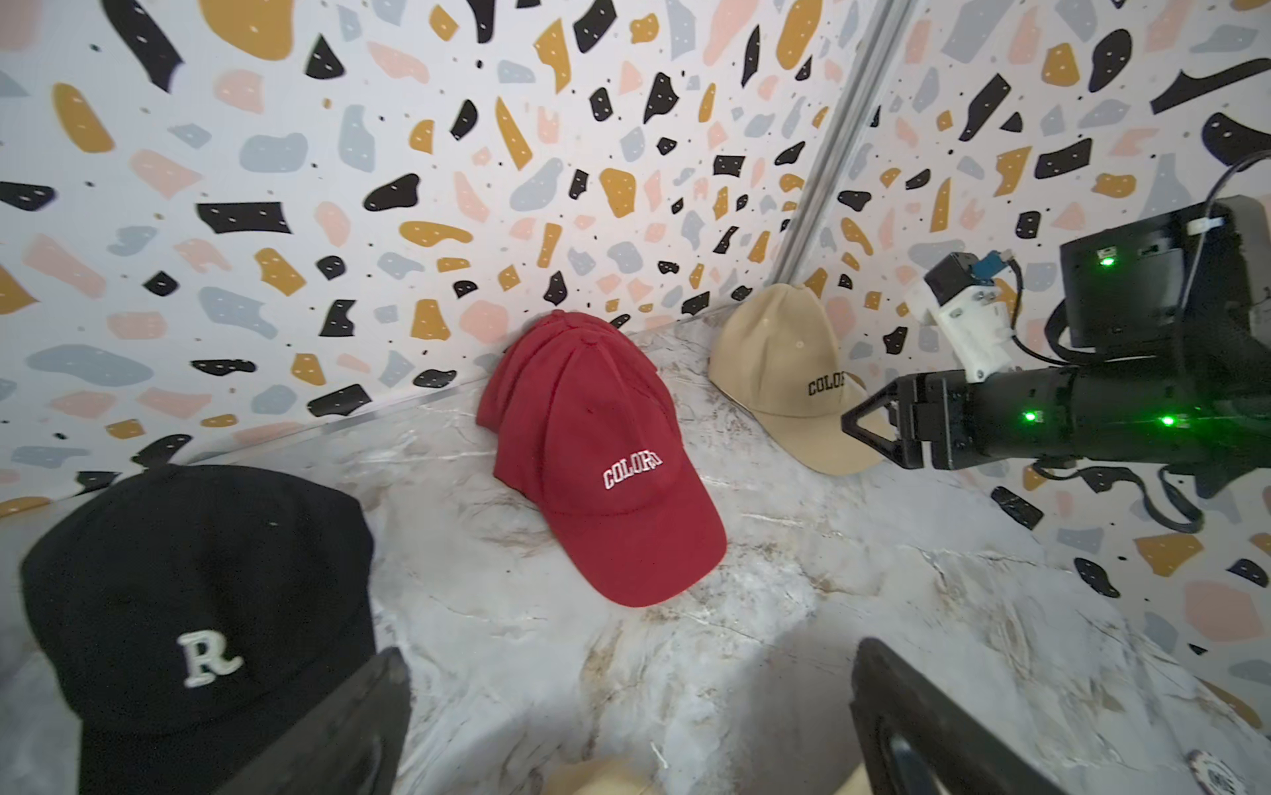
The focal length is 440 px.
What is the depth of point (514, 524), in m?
0.423
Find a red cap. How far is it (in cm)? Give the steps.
Pixel: (593, 456)
Edges: (525, 363), (707, 572)
Apparent span = √((707 - 525)² + (572 - 363)²) = 277 px
True span ≈ 24.4 cm
Distance from the camera = focal length · true span / apparent span = 440 · 24.4 / 277 = 38.8 cm
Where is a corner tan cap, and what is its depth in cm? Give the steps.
Pixel: (774, 357)
Edges: (746, 301), (829, 474)
Apparent span = √((829 - 746)² + (474 - 301)²) = 192 px
True span ≈ 21.9 cm
Distance from the camera = focal length · true span / apparent span = 440 · 21.9 / 192 = 50.2 cm
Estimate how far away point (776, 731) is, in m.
0.345
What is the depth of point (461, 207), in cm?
41.1
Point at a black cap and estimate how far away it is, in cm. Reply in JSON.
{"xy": [196, 586], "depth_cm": 27.2}
